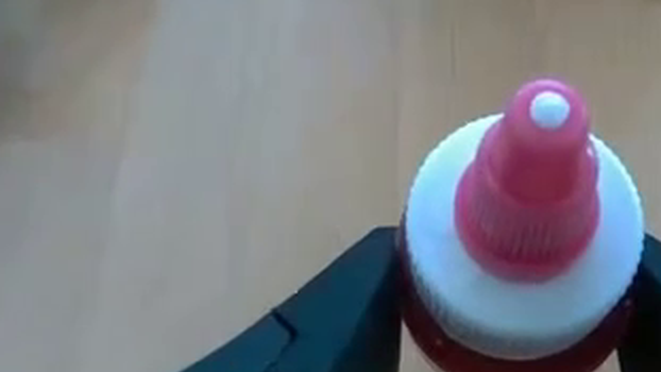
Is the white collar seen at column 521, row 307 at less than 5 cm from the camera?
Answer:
No
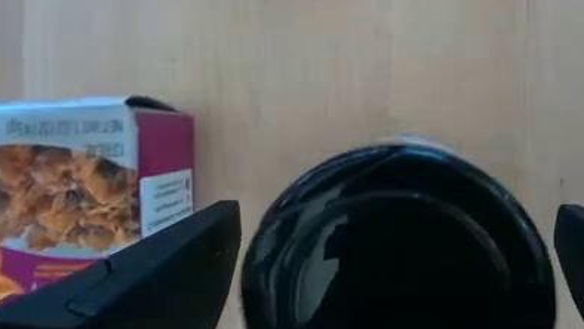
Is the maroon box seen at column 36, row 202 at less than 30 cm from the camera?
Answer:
Yes
